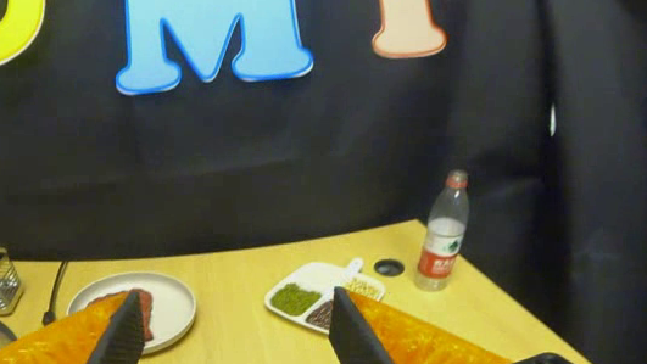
1. what's the real distance the point at (492, 28) to the point at (63, 57)
[inches] Roughly is fine. Tell me briefly.
Roughly 34 inches in a straight line.
2. How far are the point at (134, 5) and the point at (216, 326) from each other? [inches] Roughly is fine. Tell me briefly.
The distance is about 24 inches.
3. How much extra depth does the point at (512, 295) have over the point at (495, 66)? [inches] Roughly is fine. Tell me briefly.
Roughly 8 inches.
